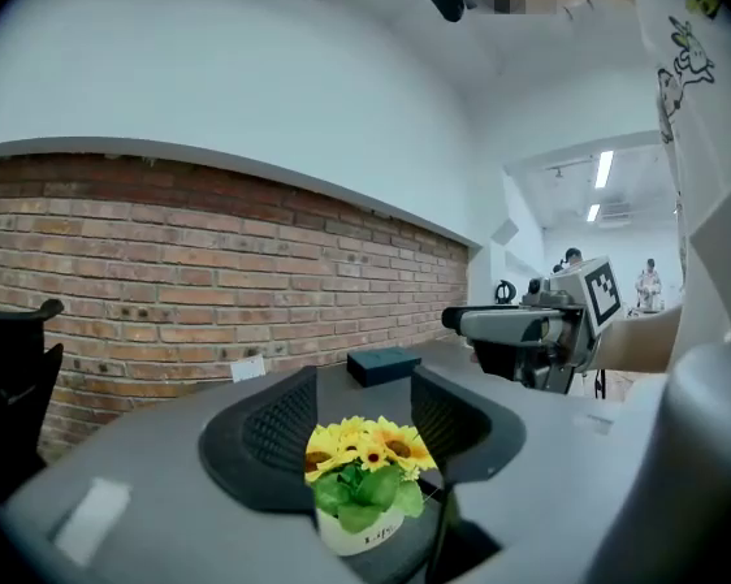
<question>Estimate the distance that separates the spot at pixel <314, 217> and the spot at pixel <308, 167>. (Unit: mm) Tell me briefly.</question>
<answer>About 197 mm apart.</answer>
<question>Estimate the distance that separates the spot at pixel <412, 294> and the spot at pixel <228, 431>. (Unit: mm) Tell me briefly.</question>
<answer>About 1056 mm apart.</answer>
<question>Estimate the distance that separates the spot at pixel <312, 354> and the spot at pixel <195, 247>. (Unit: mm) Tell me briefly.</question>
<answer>About 536 mm apart.</answer>
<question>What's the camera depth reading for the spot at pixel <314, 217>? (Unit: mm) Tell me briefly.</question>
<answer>693 mm or so.</answer>
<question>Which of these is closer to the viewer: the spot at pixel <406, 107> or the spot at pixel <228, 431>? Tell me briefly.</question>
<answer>The spot at pixel <228, 431> is the nearer one.</answer>
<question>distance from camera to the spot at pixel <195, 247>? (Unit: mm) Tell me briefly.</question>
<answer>Estimated at 464 mm.</answer>
